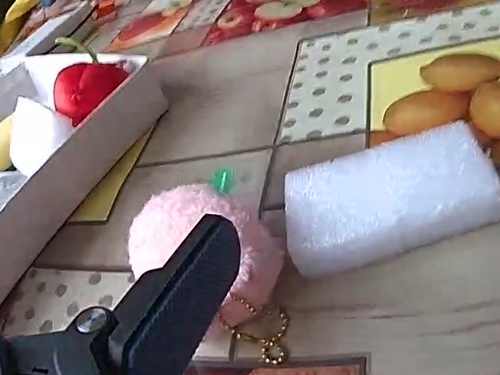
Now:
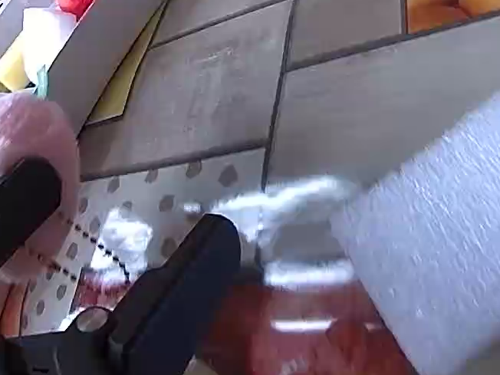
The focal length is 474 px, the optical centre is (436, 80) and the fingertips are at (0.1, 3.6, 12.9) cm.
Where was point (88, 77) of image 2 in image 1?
[76, 180]
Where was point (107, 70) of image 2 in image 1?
[94, 178]
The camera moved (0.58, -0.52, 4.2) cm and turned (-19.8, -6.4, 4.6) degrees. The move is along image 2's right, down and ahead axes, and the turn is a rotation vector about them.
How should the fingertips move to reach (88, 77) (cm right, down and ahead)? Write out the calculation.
In image 1: (76, 180)
Lens distortion: too large to triangulate
Depth by eye ≈ 22.0 cm
Right of the camera ≈ -20.1 cm
Down from the camera ≈ -0.2 cm
From the fingertips = (right, down, depth) − fingertips = (-20.1, -0.2, 22.0) − (0.1, 3.6, 12.9) = (-20.2, -3.8, 9.1) cm
Would the fingertips close on that exact spot? no
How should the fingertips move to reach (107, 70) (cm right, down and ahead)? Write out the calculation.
In image 1: (94, 178)
Lens distortion: too large to triangulate
Depth by eye ≈ 23.3 cm
Right of the camera ≈ -19.6 cm
Down from the camera ≈ -0.6 cm
From the fingertips = (right, down, depth) − fingertips = (-19.6, -0.6, 23.3) − (0.1, 3.6, 12.9) = (-19.7, -4.2, 10.4) cm
Would the fingertips close on that exact spot? no
